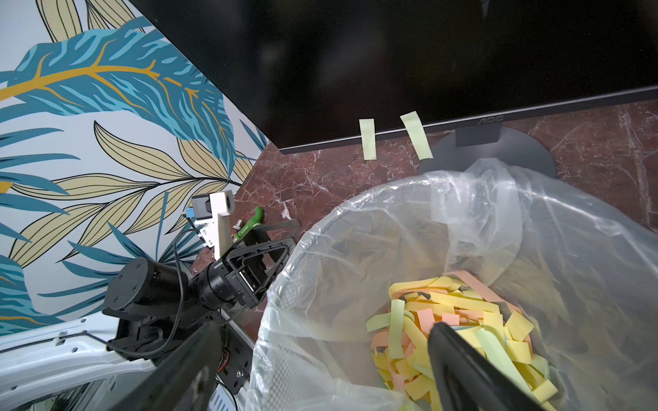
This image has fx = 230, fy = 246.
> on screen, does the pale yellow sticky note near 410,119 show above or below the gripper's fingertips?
above
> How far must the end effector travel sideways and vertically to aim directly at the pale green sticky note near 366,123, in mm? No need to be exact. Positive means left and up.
[-55, 38]
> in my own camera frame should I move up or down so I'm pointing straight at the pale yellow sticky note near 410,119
up
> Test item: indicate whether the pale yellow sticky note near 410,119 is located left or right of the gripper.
right
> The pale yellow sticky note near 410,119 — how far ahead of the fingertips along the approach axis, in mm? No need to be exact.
238
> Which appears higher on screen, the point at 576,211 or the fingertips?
the point at 576,211
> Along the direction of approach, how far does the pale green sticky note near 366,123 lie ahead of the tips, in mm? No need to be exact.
257
